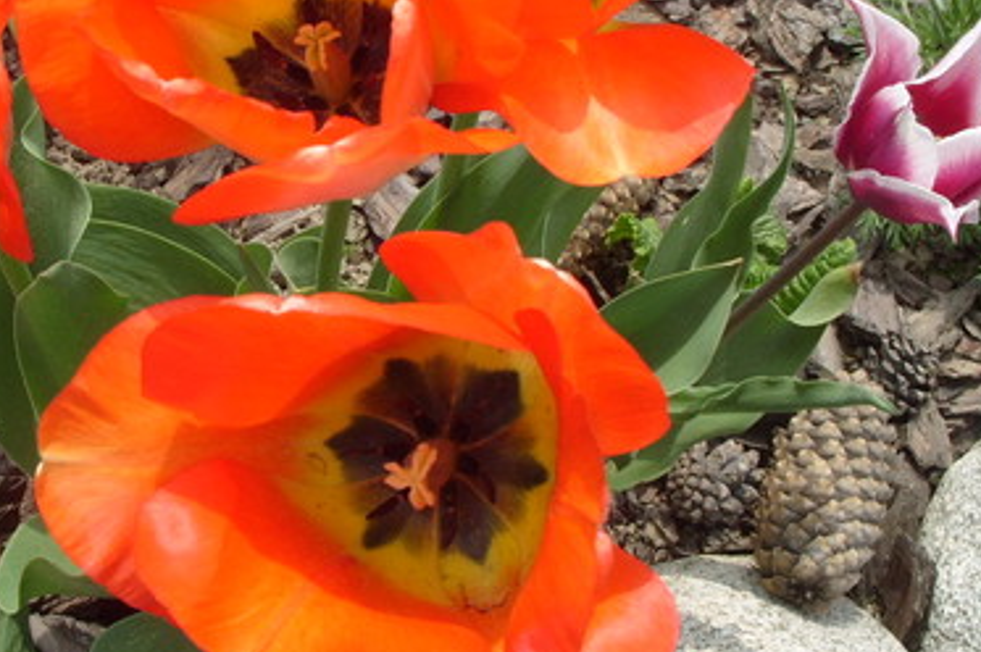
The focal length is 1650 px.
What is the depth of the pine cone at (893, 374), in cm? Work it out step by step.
Edge pixels: (878, 337), (928, 402)
Physical size ≈ 3.2 cm
Size in pixels = √((928 - 878)² + (402 - 337)²) = 82 px
Distance = focal length · physical size / size in pixels = 1650 · 3.2 / 82 = 64.4 cm
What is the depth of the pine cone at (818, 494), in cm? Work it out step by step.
Edge pixels: (850, 407), (799, 607)
Physical size ≈ 7.3 cm
Size in pixels = √((850 - 799)² + (607 - 407)²) = 206 px
Distance = focal length · physical size / size in pixels = 1650 · 7.3 / 206 = 58.5 cm
